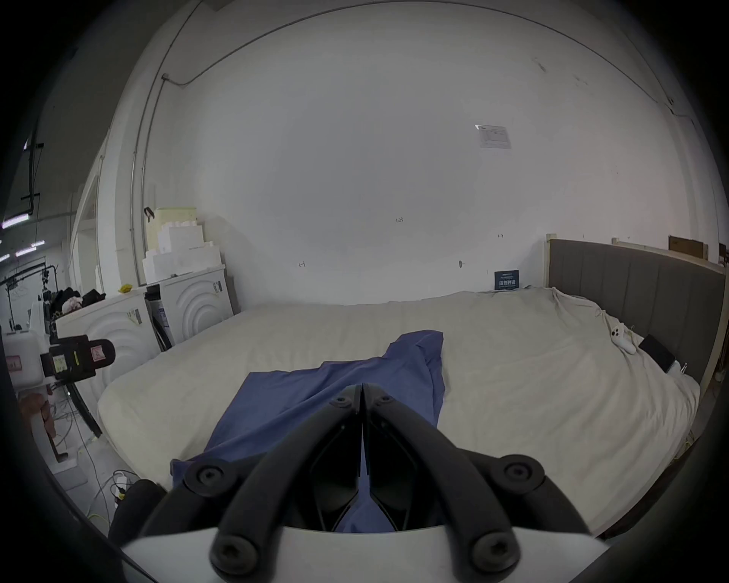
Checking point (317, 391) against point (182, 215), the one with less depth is point (317, 391).
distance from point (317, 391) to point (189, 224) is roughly 54.1 inches
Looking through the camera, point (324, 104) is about 42.0 inches away.
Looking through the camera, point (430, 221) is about 46.1 inches away.
